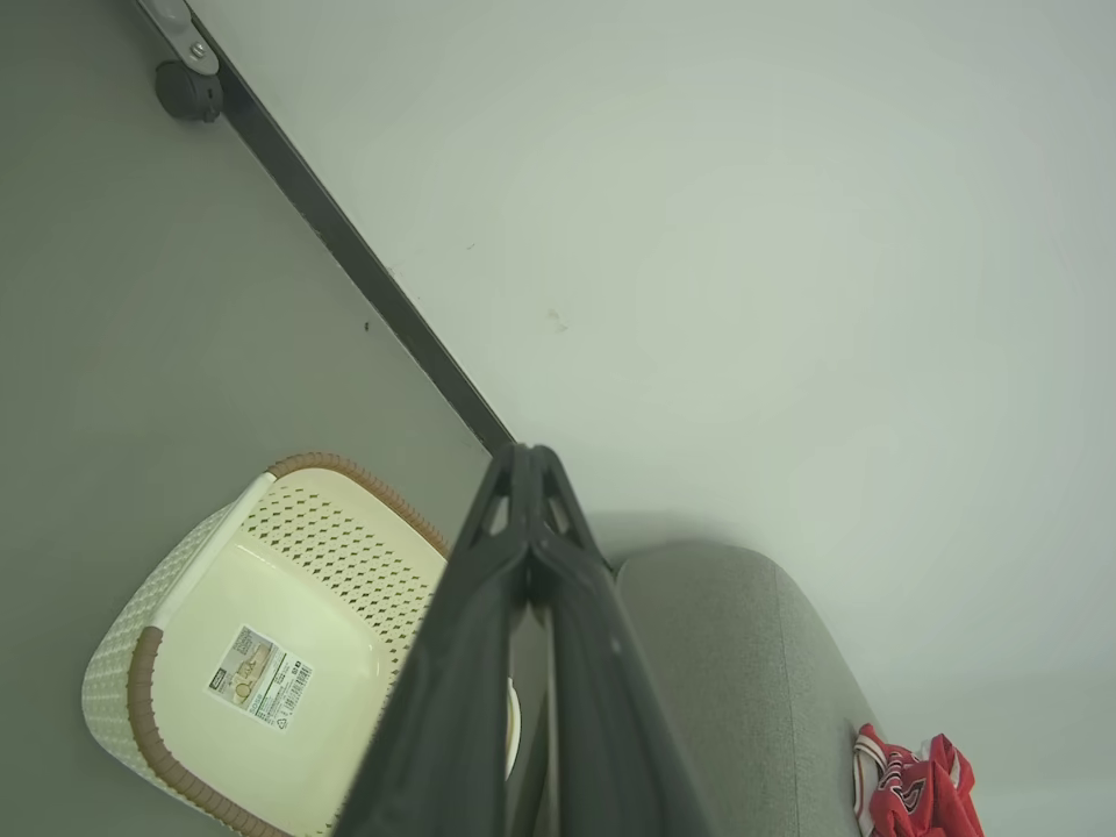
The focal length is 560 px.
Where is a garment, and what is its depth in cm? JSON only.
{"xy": [913, 786], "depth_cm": 55.5}
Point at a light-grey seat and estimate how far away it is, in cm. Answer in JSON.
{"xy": [757, 687], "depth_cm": 60.0}
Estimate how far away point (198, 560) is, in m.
0.29
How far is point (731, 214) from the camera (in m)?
0.56
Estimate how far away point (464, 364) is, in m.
0.76
